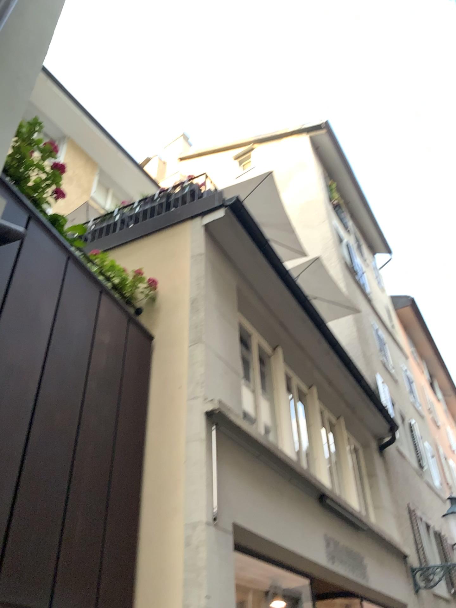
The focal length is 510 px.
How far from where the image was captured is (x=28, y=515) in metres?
2.72

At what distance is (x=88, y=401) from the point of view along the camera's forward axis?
3516 millimetres

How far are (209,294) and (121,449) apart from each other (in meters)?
1.71

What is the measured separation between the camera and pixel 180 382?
4.27 metres

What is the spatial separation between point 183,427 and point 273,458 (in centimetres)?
129

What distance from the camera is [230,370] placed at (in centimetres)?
484

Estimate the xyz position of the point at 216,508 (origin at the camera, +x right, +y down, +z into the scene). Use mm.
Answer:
(-95, 1531, 3791)

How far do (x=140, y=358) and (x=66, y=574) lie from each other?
1880mm

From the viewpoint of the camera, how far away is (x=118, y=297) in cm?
468

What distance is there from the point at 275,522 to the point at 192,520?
1.28m

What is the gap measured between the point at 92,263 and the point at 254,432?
6.94 feet

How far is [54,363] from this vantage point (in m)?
3.27

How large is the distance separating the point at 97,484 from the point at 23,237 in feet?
5.56

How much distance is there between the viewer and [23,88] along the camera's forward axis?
3430mm

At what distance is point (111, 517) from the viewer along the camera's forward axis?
11.3ft

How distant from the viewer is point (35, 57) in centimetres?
349

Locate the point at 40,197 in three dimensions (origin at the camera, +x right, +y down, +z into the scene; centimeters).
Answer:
(-138, -77, 372)

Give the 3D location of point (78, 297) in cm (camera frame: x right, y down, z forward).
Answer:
(-110, -4, 373)
